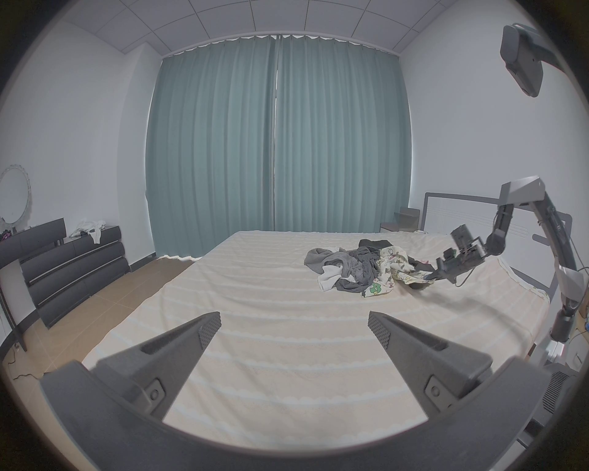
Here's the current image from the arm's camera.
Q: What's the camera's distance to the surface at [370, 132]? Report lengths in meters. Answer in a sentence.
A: It's 1.51 meters away.
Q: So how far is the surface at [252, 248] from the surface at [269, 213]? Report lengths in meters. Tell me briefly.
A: Around 0.74 meters, point to point.
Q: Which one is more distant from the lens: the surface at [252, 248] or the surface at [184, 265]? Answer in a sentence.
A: The surface at [184, 265] is more distant.
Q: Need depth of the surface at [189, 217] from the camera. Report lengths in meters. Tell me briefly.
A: Depth: 1.69 meters.
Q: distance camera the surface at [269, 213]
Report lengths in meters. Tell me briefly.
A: Roughly 1.69 meters from the viewpoint.
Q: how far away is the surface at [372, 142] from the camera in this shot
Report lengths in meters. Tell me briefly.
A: About 1.54 meters from the camera.
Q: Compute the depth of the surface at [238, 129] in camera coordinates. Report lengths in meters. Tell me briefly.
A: Roughly 1.45 meters from the viewpoint.
